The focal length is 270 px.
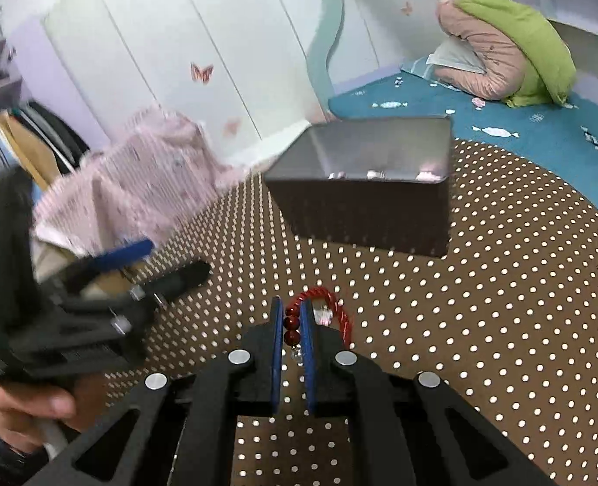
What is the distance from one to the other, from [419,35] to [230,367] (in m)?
1.802

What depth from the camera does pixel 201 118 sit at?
4.061 ft

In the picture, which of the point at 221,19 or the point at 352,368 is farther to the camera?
the point at 221,19

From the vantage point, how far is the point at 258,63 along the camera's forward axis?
113.0 centimetres

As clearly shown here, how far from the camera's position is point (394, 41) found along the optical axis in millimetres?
1144

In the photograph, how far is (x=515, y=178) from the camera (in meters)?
0.190

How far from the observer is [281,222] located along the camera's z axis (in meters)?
0.278

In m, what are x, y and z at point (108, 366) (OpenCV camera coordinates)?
(-0.088, 0.059, 0.092)

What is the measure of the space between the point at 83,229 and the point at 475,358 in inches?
37.29

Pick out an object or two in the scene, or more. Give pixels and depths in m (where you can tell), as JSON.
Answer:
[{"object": "red bead bracelet", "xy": [321, 306]}, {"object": "open grey metal box", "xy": [360, 199], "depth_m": 0.177}, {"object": "brown dotted table", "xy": [508, 304], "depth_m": 0.131}]

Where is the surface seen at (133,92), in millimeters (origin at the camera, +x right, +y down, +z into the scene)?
(-846, -774, 1030)

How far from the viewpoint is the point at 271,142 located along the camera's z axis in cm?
129.7

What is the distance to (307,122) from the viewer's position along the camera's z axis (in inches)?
51.82

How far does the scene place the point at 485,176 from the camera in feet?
0.680

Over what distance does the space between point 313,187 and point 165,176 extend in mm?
933

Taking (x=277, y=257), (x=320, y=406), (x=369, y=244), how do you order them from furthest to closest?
(x=277, y=257)
(x=369, y=244)
(x=320, y=406)

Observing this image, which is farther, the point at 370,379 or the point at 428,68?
the point at 428,68

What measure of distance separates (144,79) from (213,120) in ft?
1.492
